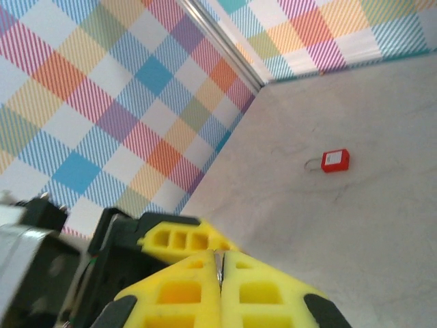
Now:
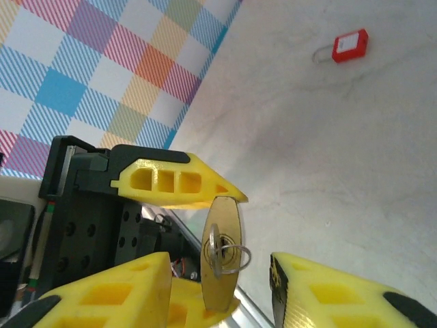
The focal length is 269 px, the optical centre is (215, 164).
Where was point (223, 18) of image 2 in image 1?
[227, 125]
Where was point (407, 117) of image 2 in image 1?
[387, 225]
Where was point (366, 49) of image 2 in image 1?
[348, 165]
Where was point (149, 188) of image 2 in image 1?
moved
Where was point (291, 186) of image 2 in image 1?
hidden
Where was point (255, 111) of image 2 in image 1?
[253, 207]
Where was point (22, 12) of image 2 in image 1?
[63, 106]
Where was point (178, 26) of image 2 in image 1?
[189, 127]
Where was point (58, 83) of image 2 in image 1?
[77, 163]
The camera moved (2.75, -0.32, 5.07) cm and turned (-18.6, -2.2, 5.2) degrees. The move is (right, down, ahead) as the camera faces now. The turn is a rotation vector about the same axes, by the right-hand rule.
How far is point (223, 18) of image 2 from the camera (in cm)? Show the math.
Match in image 1: (227, 125)
Lens distortion: small
Without the rotation = (227, 125) rotated by (18.6, 2.2, -5.2) degrees = (231, 26)
Parallax in x = 231 - 223 = 8 px, too small to triangulate
Depth: about 79.9 cm
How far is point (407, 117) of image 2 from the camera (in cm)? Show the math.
Match in image 1: (387, 225)
Lens distortion: small
Without the rotation = (387, 225) rotated by (18.6, 2.2, -5.2) degrees = (401, 121)
Parallax in x = 401 - 407 = -6 px, too small to triangulate
Depth: about 34.0 cm
